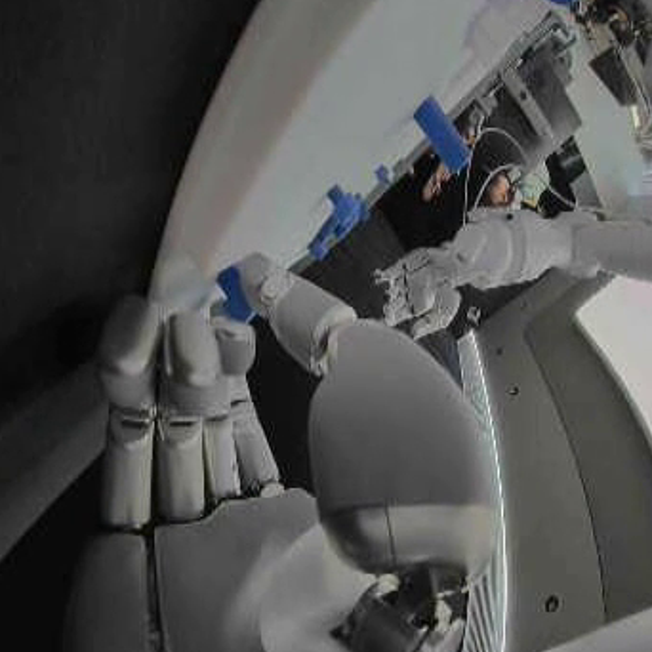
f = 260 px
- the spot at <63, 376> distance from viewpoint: 0.068 meters
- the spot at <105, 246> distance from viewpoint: 0.054 meters
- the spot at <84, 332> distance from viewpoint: 0.067 meters
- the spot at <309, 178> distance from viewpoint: 0.090 meters
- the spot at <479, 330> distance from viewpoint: 2.987 meters
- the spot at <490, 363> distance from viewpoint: 2.771 meters
